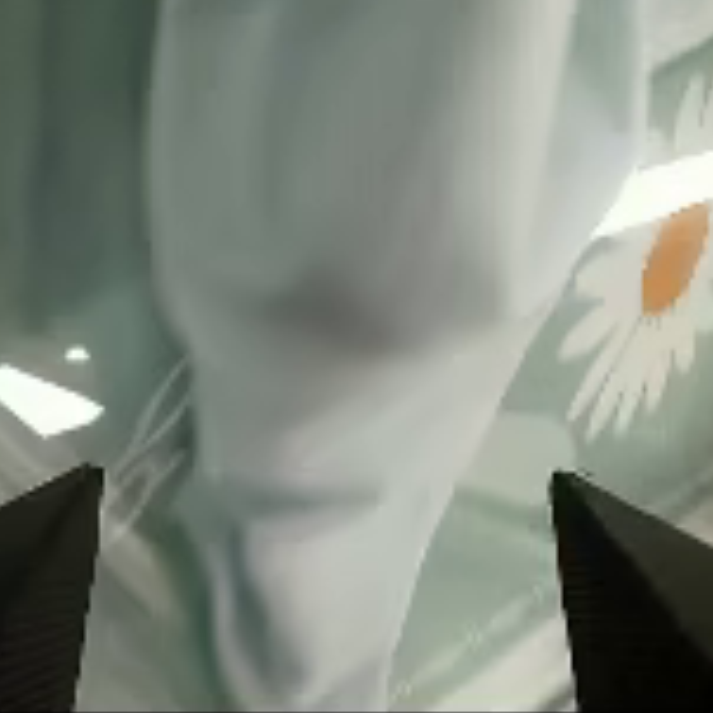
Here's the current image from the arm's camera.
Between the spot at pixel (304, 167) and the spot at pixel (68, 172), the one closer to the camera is the spot at pixel (68, 172).
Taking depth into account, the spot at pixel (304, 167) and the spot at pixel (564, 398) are 6.0in apart.
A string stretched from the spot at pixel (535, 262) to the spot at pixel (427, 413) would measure 2.0in.
